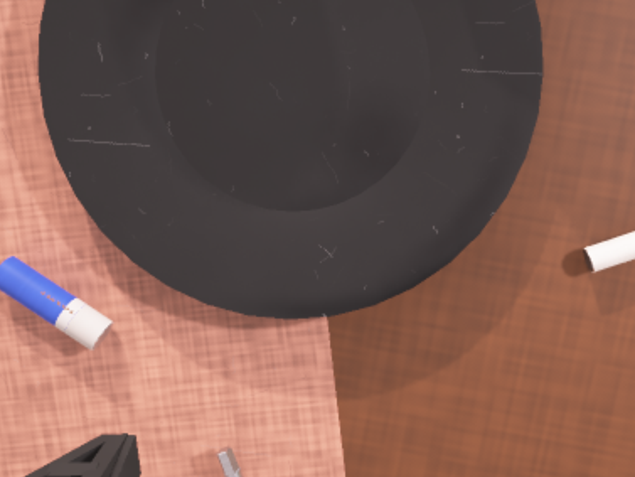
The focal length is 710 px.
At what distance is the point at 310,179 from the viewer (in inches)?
11.47

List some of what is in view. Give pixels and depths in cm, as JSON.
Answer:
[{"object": "plate", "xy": [290, 63], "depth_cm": 28.6}]

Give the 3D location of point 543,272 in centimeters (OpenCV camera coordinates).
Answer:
(9.4, 1.4, 29.3)

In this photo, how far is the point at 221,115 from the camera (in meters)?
0.291

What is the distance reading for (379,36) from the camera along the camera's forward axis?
28.2 centimetres

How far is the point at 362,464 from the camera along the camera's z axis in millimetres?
310

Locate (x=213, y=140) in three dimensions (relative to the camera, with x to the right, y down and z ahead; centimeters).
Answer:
(-4.2, -4.0, 29.3)

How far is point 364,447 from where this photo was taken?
30.9 cm

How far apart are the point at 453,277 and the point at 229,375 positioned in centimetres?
10.4

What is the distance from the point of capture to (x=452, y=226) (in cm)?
27.8

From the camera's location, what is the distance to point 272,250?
0.952 ft

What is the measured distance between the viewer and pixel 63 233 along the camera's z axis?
12.09 inches
